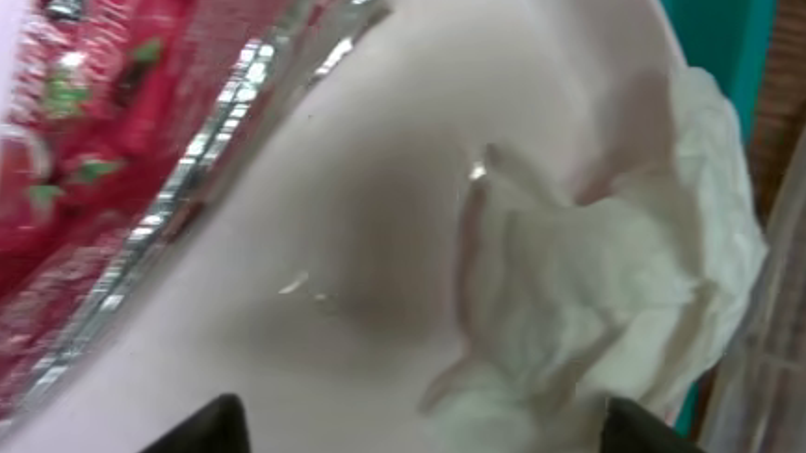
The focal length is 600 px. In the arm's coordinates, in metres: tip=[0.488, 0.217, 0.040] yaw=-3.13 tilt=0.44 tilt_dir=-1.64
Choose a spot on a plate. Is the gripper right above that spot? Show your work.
Plate: at (353, 231)
Spot straight below the gripper: (415, 372)
Gap right in the picture: about -0.014 m
Gap up in the picture: about 0.030 m
Picture right, in the arm's axes = (cos(yaw), sin(yaw)) = (cos(-3.13), sin(-3.13)) = (-1.000, -0.012)
Picture up, in the arm's axes = (-sin(yaw), cos(yaw)) = (0.012, -1.000)
Move = gap right * picture right + gap up * picture up = -0.014 * (-1.000, -0.012) + 0.030 * (0.012, -1.000) = (0.014, -0.030) m
Target = tip + move = (0.488, 0.217) + (0.014, -0.030) = (0.502, 0.187) m
Distance to move = sqrt(0.014^2 + (-0.030)^2) = 0.033 m
Lined up (within 0.02 m)? 0.033 >= 0.02, so no
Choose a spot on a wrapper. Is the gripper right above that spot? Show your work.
Wrapper: at (75, 156)
Spot straight below the gripper: (415, 372)
Gap right in the picture: about -0.064 m
Gap up in the picture: about 0.045 m
Picture right, in the arm's axes = (cos(yaw), sin(yaw)) = (cos(-3.13), sin(-3.13)) = (-1.000, -0.012)
Picture up, in the arm's axes = (-sin(yaw), cos(yaw)) = (0.012, -1.000)
Move = gap right * picture right + gap up * picture up = -0.064 * (-1.000, -0.012) + 0.045 * (0.012, -1.000) = (0.065, -0.044) m
Target = tip + move = (0.488, 0.217) + (0.065, -0.044) = (0.553, 0.173) m
Distance to move = sqrt(0.065^2 + (-0.044)^2) = 0.078 m
Lined up (within 0.02 m)? 0.078 >= 0.02, so no
